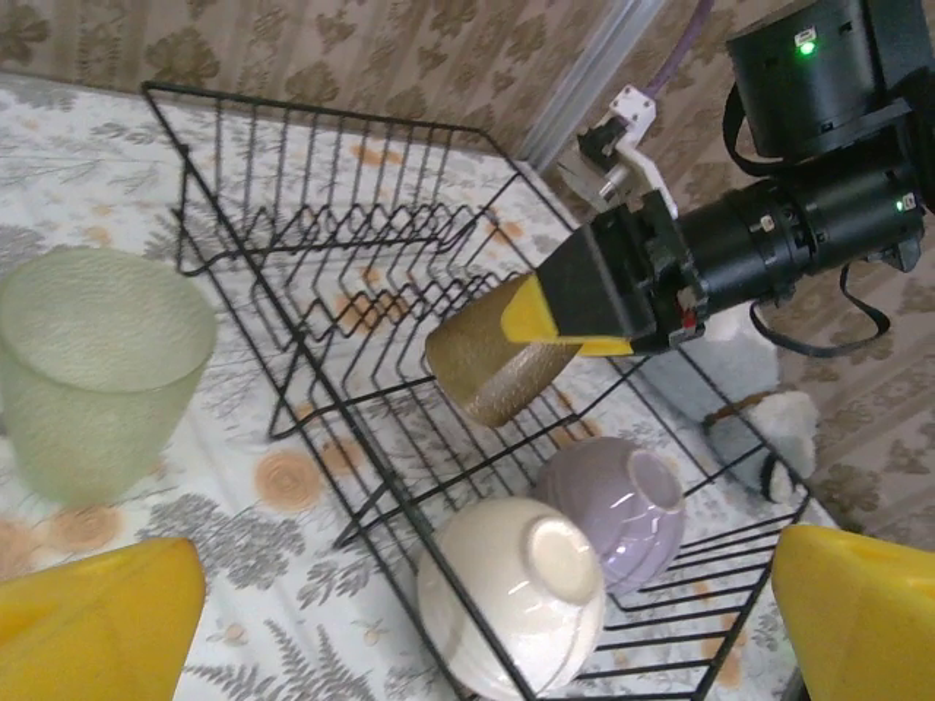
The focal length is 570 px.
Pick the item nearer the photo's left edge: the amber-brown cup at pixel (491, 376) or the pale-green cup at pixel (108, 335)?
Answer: The pale-green cup
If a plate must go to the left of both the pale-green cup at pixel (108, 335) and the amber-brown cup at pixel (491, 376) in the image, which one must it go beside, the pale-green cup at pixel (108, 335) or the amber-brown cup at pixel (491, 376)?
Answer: The pale-green cup
